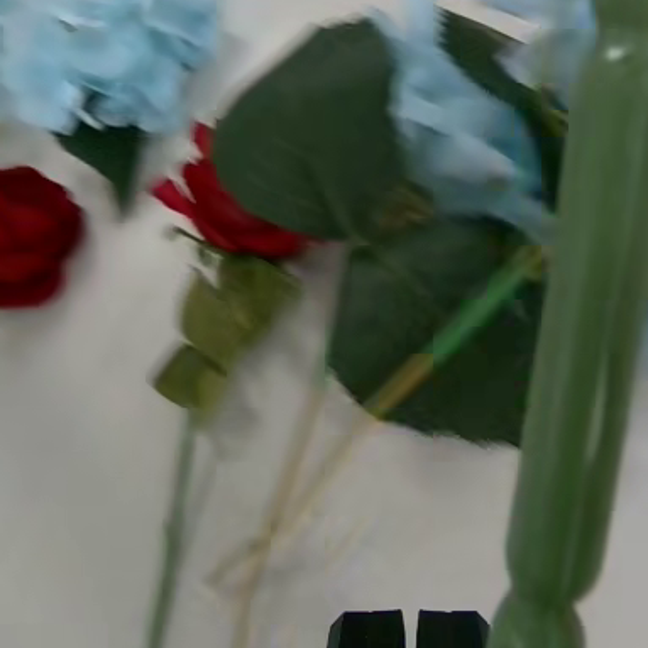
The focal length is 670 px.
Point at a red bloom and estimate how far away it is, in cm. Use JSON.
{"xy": [38, 225], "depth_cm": 39.4}
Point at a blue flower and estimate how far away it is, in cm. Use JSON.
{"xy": [469, 151], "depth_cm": 22.7}
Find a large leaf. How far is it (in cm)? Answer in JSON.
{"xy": [322, 139], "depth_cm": 24.9}
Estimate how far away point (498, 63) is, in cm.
22.4
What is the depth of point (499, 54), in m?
0.227
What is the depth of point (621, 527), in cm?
23.2
